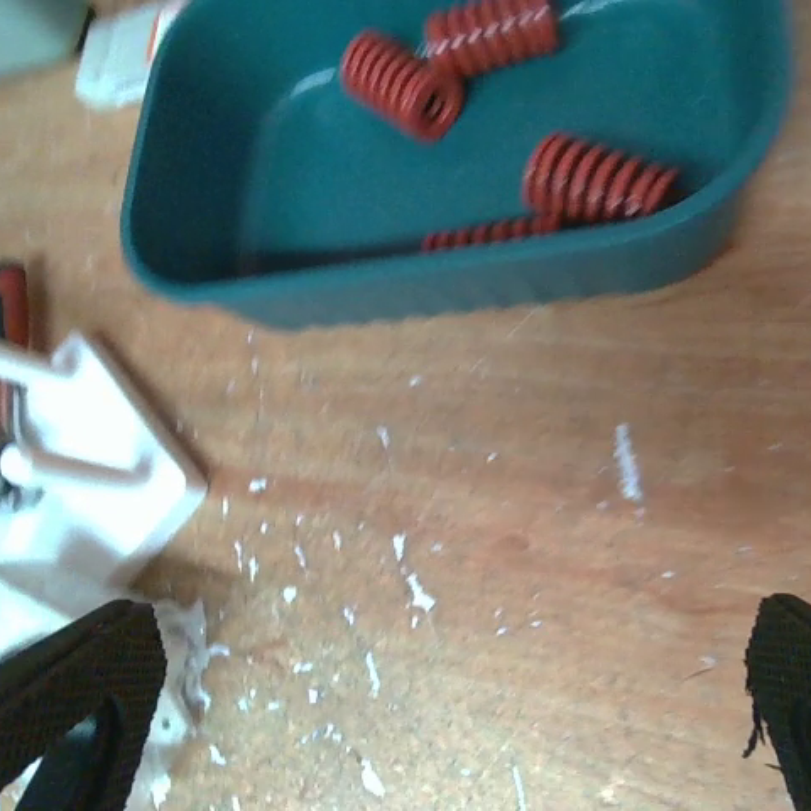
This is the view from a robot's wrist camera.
### In this wrist-cam shot, is the tray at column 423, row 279 right of the fingers? Return JSON.
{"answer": false}

### Given the gripper's current pointing direction, how far ahead of the fingertips is the tray? In inches, please. Return JSON.
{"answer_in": 5.5}

### For the hand to aim right at the tray, up or down according to its camera? Return JSON.
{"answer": "up"}

